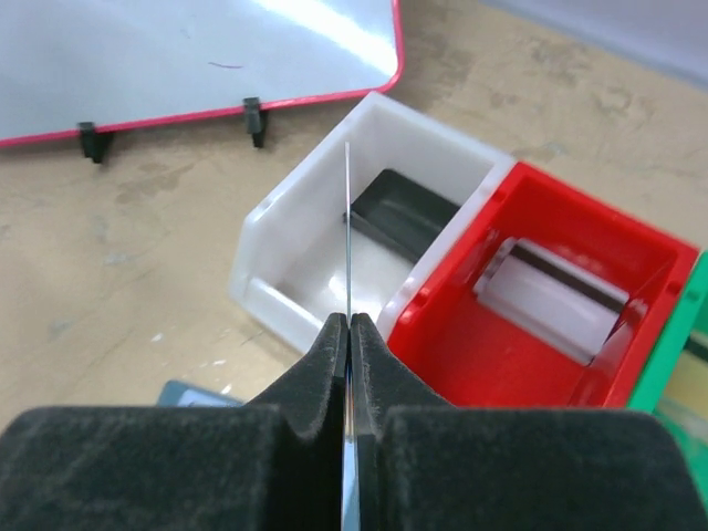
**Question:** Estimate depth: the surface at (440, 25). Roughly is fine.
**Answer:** 20 inches

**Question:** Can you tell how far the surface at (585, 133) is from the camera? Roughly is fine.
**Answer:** 17 inches

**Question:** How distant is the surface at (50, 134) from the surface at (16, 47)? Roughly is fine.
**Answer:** 3 inches

